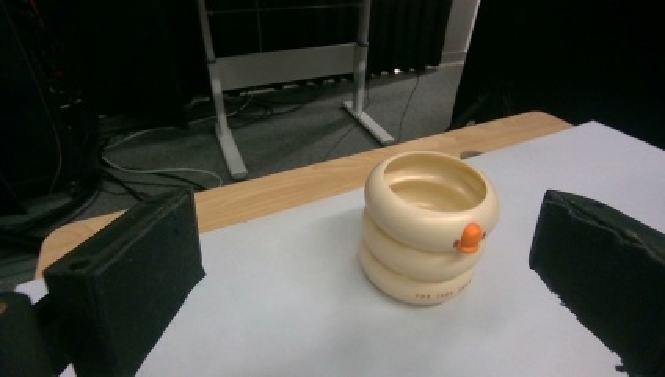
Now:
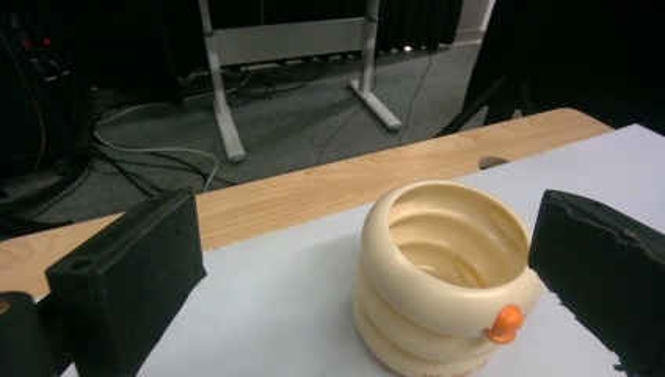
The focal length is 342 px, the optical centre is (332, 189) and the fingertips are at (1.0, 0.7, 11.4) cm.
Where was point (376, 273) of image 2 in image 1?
[377, 212]
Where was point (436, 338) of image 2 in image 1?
[423, 257]
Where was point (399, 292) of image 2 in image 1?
[395, 222]
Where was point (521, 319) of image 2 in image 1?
[481, 234]
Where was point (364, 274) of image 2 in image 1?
[368, 217]
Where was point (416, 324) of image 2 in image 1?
[409, 247]
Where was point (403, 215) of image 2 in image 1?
[396, 180]
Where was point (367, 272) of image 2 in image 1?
[370, 214]
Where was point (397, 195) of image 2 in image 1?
[389, 161]
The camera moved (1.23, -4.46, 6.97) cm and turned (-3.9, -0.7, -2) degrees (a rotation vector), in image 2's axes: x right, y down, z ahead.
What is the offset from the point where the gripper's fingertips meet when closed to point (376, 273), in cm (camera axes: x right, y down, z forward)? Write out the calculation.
Same point in image 1: (377, 212)
Lens distortion: small
Without the rotation = (377, 212) rotated by (3.9, 0.7, 2) degrees = (381, 190)
Disparity in y = 190 - 273 = -83 px
Pixels from centre = 190 - 189 = 1 px
Depth = (focal length · move down - pixels from centre · move ahead) / disparity = (342 · (-4.46) - 1 · 6.97) / (-83) = (-1525.32 - 6.97) / (-83) = -1532.29 / (-83) = 18.5 cm
Right of the camera = (x - centre x) · depth / focal length = (376 - 332) · 18.5 / 342 = 2.4 cm
Down from the camera = (y - centre y) · depth / focal length = (273 - 189) · 18.5 / 342 = 4.5 cm
Offset = (right, down, depth) - fingertips = (2.4, 4.5, 18.5) - (1.0, 0.7, 11.4) = (1.4, 3.8, 7.1) cm
If I closed now, would that point be between the fingertips? no
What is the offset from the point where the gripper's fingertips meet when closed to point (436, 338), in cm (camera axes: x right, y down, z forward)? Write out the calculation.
Same point in image 1: (423, 257)
Lens distortion: small
Without the rotation = (423, 257) rotated by (3.9, 0.7, 2) degrees = (424, 236)
Disparity in y = 236 - 338 = -102 px
Pixels from centre = 236 - 189 = 47 px
Depth = (focal length · move down - pixels from centre · move ahead) / disparity = (342 · (-4.46) - 47 · 6.97) / (-102) = (-1525.32 - 327.59) / (-102) = -1852.91 / (-102) = 18.2 cm
Right of the camera = (x - centre x) · depth / focal length = (436 - 332) · 18.2 / 342 = 5.5 cm
Down from the camera = (y - centre y) · depth / focal length = (338 - 189) · 18.2 / 342 = 7.9 cm
Offset = (right, down, depth) - fingertips = (5.5, 7.9, 18.2) - (1.0, 0.7, 11.4) = (4.5, 7.2, 6.8) cm
If I closed now, would that point be between the fingertips? no
